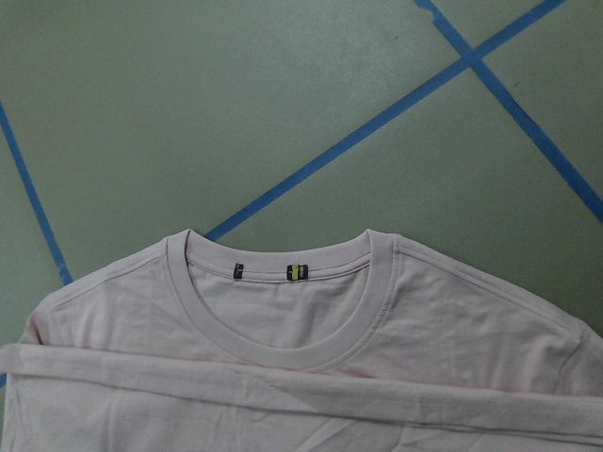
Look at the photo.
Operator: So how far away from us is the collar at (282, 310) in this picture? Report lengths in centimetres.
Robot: about 33.7 cm
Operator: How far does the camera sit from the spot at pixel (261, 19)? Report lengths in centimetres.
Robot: about 39.4 cm
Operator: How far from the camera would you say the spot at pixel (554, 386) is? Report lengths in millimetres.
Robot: about 279 mm
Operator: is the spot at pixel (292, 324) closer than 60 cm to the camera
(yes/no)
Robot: yes
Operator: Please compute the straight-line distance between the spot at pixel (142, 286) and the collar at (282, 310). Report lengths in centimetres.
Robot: about 12.8 cm
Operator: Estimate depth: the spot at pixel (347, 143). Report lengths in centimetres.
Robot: about 34.8 cm
